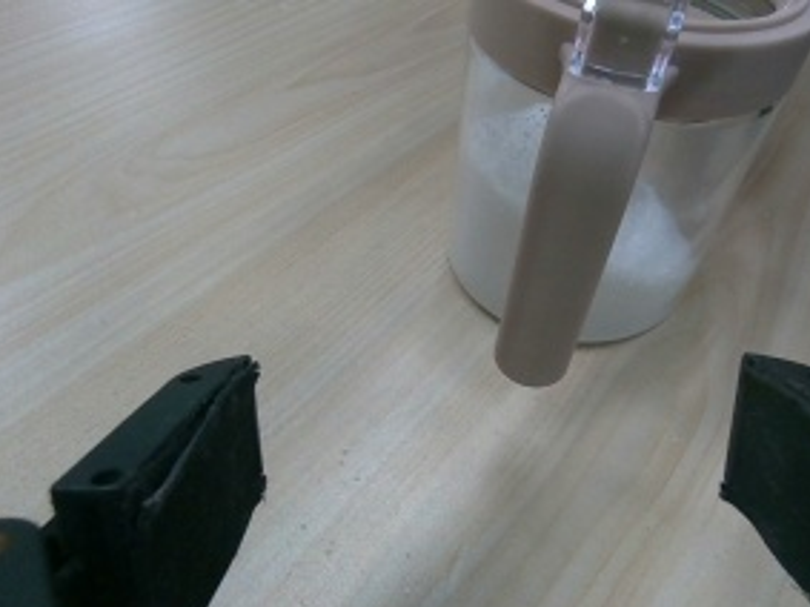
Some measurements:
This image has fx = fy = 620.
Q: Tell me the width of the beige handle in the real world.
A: About 1.7cm across.
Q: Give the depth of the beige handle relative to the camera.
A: 10.7cm.
